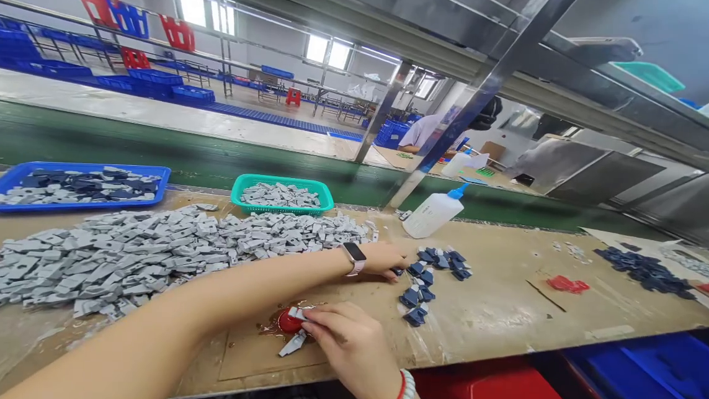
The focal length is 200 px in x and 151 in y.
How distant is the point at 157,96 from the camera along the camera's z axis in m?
2.802

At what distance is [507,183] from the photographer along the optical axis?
1504 millimetres

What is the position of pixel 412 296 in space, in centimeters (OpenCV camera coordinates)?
(10.1, 22.7, 34.0)

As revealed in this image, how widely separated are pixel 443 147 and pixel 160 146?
82.9 centimetres

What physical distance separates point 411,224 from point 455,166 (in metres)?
0.815

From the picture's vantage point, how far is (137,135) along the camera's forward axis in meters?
0.607

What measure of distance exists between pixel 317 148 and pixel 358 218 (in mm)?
562

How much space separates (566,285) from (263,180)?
852 mm

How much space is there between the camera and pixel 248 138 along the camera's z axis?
79.1cm

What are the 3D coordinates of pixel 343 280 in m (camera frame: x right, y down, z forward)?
(-0.021, 0.191, 0.337)

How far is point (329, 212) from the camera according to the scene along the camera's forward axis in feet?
1.645

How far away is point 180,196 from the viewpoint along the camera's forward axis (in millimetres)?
402

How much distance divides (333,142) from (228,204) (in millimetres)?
829

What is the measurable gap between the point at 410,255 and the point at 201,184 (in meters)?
0.551

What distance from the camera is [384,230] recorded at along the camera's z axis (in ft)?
1.688

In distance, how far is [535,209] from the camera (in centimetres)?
170.8

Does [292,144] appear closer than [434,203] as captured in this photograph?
No

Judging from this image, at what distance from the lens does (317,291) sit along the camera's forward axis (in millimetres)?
306

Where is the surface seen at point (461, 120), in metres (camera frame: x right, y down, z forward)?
(0.198, -0.193, 0.405)
